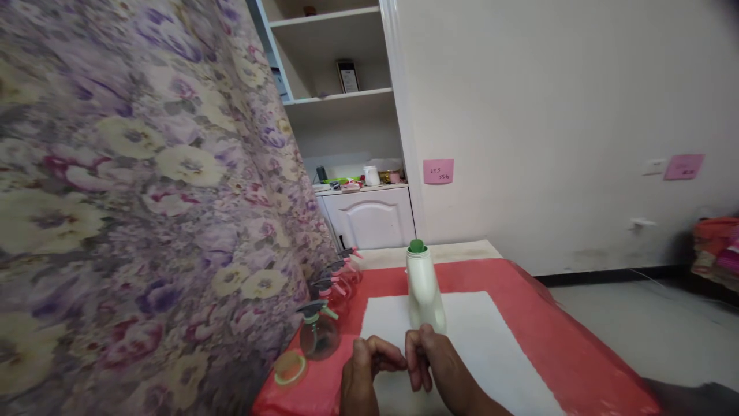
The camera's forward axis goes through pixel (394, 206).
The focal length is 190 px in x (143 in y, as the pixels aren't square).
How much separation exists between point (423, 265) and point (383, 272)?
14.77 inches

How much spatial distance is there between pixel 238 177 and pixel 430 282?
541 millimetres

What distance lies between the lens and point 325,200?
0.916 m

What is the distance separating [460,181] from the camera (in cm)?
86.5

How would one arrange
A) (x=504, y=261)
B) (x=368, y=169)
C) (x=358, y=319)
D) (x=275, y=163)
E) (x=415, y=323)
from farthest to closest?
1. (x=368, y=169)
2. (x=504, y=261)
3. (x=275, y=163)
4. (x=358, y=319)
5. (x=415, y=323)

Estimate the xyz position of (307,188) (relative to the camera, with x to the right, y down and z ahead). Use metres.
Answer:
(-0.348, -0.094, 0.753)

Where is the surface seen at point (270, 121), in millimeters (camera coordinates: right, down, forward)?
(-416, -376, 632)

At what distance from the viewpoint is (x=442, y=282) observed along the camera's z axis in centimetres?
67.6

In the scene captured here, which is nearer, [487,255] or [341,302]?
[341,302]

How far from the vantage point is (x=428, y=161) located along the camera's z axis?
32.91 inches

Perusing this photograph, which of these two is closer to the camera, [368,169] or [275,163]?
[275,163]

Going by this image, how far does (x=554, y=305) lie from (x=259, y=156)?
1.050m

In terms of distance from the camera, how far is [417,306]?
423 millimetres

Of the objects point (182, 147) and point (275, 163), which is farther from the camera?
point (275, 163)

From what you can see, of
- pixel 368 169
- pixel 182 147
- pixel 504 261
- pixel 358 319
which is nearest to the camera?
pixel 182 147

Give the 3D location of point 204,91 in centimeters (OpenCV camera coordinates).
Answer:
(-37.1, -29.8, 36.7)

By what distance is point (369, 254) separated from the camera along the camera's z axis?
89.4cm

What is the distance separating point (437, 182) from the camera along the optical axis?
0.879 metres

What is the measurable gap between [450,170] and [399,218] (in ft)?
1.268

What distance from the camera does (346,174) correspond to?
119.7cm

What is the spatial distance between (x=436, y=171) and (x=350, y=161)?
62.0cm

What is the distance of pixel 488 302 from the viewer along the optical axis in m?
0.552

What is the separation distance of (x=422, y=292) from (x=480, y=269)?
430 mm
